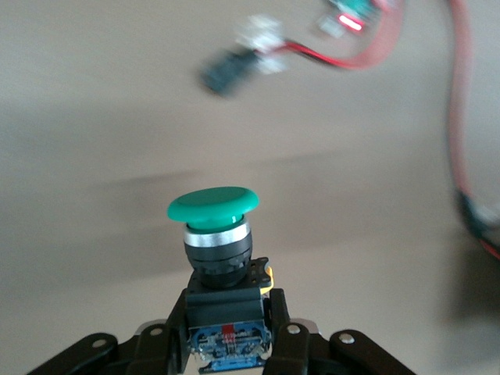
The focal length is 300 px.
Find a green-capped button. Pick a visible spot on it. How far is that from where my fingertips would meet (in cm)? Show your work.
Where the fingertips would meet: pixel (233, 305), depth ≈ 16.4 cm
Green-capped button: pixel (212, 208), depth ≈ 12.3 cm
Ahead = object depth − fingertip depth = 12.3 − 16.4 = -4.1 cm
Right of the fingertips ≈ -0.6 cm
Down from the fingertips ≈ -5.5 cm
Total distance = √(ahead² + right² + down²) = √((-4.1)² + (-0.6)² + (-5.5)²) = 6.9 cm
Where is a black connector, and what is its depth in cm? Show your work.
Pixel: (221, 74)
Edge pixels: (208, 88), (250, 49)
Size in the image = √((250 − 208)² + (88 − 49)²) = 57 px
Physical size ≈ 3.6 cm
Depth = focal length × physical size ÷ size in the image = 300 × 3.6 ÷ 57 = 18.9 cm
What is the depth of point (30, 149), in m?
0.195
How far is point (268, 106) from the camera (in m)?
0.210
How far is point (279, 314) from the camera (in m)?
0.130
